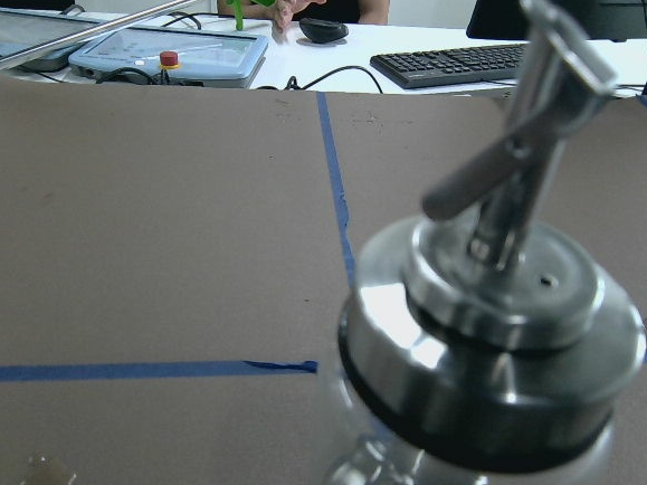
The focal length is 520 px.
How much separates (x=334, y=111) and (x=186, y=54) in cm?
44.3

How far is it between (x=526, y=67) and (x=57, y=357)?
28.1cm

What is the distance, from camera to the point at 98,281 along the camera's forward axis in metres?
0.328

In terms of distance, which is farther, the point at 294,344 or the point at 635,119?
the point at 635,119

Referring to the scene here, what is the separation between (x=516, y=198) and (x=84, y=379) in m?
0.254

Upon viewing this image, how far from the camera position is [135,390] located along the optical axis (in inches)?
10.44

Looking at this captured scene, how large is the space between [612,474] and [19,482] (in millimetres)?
274

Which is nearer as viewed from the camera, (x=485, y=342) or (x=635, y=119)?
(x=485, y=342)

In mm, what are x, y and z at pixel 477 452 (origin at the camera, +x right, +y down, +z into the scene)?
(24, 33, 81)

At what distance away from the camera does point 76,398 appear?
25.8 centimetres

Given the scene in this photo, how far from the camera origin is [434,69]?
952 mm

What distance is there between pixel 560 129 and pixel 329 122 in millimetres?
485

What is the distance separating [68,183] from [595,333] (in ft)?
1.372

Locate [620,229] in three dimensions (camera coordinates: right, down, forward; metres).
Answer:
(0.242, -0.010, 0.421)

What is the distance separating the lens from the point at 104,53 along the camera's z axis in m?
0.866

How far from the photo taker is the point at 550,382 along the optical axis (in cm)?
7.9

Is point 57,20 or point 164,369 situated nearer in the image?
point 164,369

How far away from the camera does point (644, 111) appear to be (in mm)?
639

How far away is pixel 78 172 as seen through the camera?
42.9cm

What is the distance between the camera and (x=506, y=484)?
0.283 ft

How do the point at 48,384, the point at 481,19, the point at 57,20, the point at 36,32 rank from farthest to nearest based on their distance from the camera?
the point at 57,20, the point at 36,32, the point at 481,19, the point at 48,384

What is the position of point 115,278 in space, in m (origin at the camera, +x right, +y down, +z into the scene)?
(-0.133, 0.023, 0.331)

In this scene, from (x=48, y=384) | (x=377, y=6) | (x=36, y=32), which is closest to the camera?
(x=48, y=384)
